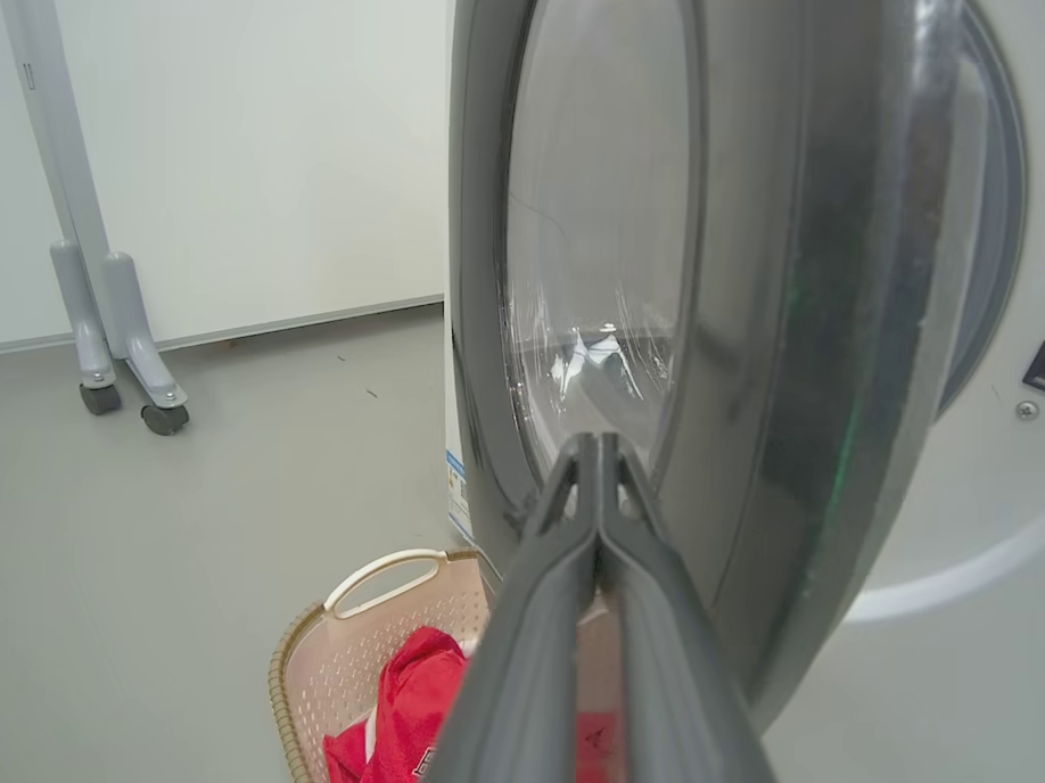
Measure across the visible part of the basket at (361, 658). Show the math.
True size ≈ 18.9 cm
Edges: (284, 749), (453, 551)
Size in the image = √((453 − 284)² + (749 − 551)²) = 260 px
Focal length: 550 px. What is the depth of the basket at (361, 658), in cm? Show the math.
Distance = focal length × true size / size in the image = 550 × 18.9 / 260 = 40.0 cm
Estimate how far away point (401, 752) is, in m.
0.385
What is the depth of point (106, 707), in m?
0.473
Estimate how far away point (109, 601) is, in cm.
57.0
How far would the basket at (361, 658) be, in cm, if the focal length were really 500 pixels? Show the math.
Distance = focal length × true size / size in the image = 500 × 18.9 / 260 = 36.3 cm
